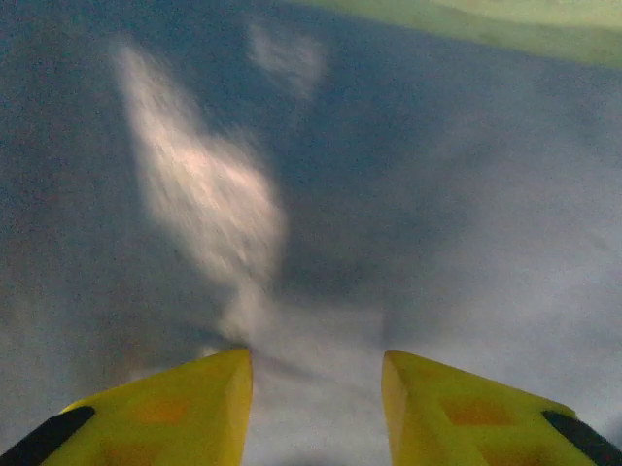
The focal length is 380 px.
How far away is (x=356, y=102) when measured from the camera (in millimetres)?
76

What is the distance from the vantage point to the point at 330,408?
4.51 inches

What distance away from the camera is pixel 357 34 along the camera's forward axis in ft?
0.233

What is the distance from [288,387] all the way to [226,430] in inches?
1.52

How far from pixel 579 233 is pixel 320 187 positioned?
68 mm

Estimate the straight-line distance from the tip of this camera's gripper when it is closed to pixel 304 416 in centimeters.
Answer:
3.1

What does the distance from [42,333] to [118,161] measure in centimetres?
5.1

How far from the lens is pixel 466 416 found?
0.072m

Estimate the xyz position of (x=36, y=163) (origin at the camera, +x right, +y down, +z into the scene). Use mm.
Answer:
(-56, -14, 76)

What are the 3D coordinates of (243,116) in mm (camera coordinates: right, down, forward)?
(-14, -23, 76)

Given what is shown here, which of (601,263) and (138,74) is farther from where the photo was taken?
(601,263)

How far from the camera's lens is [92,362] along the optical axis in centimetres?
9.9

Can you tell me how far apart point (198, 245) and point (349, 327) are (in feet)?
0.148

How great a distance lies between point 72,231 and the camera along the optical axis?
0.083m

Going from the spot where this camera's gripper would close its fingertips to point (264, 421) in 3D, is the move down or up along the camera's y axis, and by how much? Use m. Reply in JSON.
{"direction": "down", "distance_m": 0.023}

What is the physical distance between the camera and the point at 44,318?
0.092 meters

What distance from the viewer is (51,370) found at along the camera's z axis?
0.325ft

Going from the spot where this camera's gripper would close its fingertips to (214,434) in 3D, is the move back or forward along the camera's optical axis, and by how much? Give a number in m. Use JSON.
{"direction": "back", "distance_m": 0.028}

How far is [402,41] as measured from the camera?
73mm

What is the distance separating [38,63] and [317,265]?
69 millimetres

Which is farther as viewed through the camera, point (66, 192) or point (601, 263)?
point (601, 263)

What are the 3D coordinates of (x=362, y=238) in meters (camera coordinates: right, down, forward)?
(0.012, 0.001, 0.091)

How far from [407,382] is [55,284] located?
82 mm

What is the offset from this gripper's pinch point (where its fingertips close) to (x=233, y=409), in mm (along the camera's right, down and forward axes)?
(-17, 2, -15)
